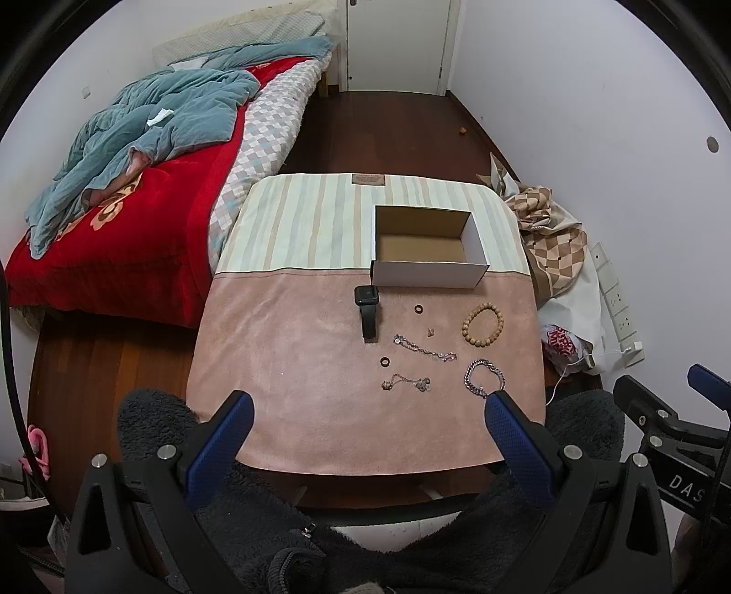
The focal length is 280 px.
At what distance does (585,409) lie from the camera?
303 millimetres

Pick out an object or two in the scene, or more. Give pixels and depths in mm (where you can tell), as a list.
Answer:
- wooden bead bracelet (484,323)
- silver chain bracelet (484,376)
- small necklace (397,378)
- thin chain (417,348)
- black watch (366,308): 391 mm
- open white cardboard box (430,274): 427 mm

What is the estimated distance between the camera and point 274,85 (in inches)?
34.48

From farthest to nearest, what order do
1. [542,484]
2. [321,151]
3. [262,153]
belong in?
[321,151] → [262,153] → [542,484]

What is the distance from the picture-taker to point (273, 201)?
54.8cm

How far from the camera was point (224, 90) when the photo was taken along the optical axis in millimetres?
631

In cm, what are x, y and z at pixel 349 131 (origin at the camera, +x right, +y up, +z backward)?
(-11.7, 113.4, -151.3)

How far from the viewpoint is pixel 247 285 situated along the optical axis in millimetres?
453

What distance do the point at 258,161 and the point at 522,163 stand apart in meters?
1.28

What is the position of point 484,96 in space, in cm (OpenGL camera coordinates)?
(77.8, 142.3, -133.3)

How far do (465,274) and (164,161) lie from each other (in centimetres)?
88.1

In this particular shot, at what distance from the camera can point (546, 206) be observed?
807 millimetres

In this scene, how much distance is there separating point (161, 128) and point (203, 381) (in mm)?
803

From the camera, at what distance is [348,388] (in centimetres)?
38.3

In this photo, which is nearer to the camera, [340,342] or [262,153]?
[340,342]

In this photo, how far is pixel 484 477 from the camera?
701mm

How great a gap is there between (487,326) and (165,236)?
0.65 metres
